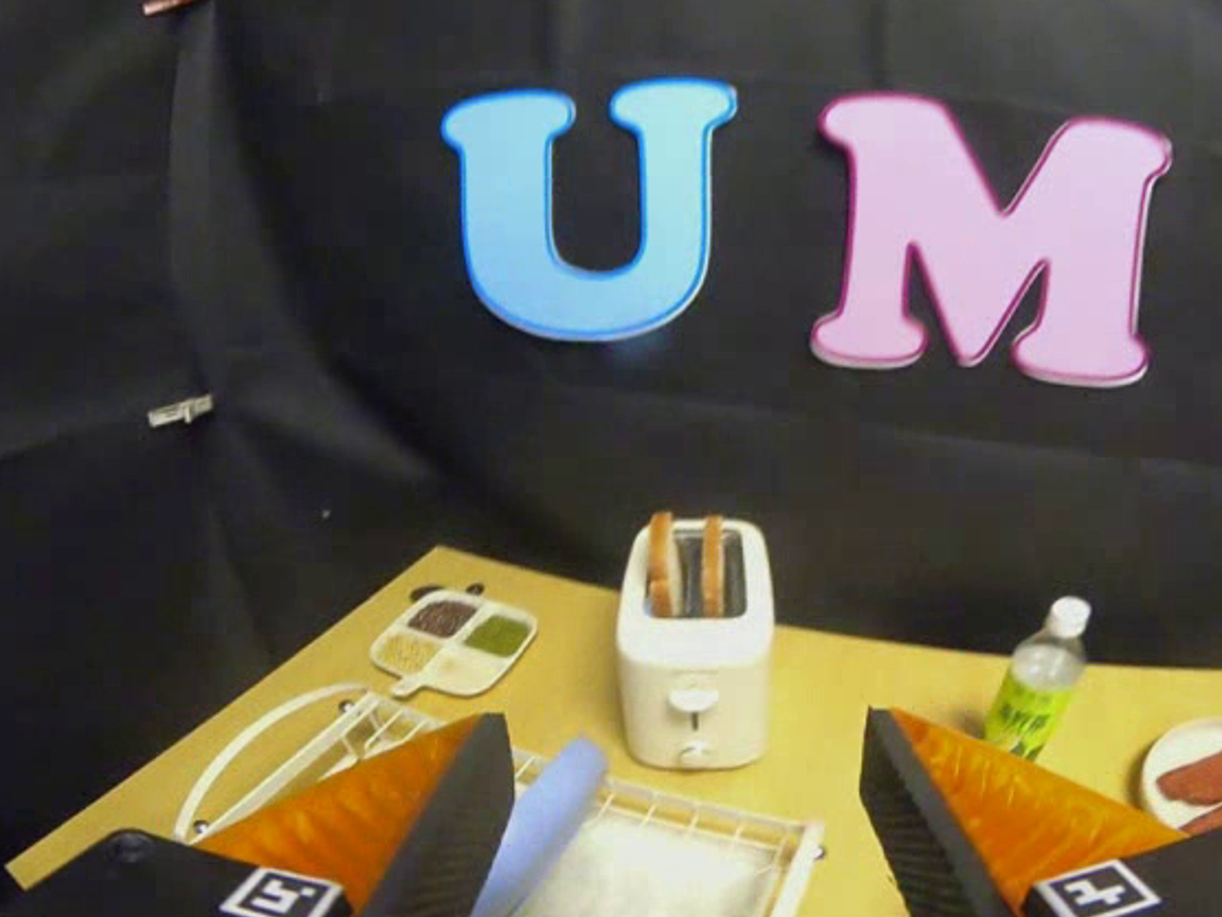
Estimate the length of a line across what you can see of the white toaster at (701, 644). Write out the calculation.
Real size ≈ 11.3 cm
Edge pixels: (616, 644), (770, 644)
Size in pixels = 770 - 616 = 154 px
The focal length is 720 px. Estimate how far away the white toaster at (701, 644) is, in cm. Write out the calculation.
Distance from the camera = focal length * real size / size in pixels = 720 * 11.3 / 154 = 52.8 cm
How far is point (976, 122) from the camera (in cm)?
59.7
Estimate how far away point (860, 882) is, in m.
0.426
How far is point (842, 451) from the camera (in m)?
0.760
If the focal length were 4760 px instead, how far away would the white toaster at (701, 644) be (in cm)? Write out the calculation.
Distance from the camera = focal length * real size / size in pixels = 4760 * 11.3 / 154 = 349.3 cm
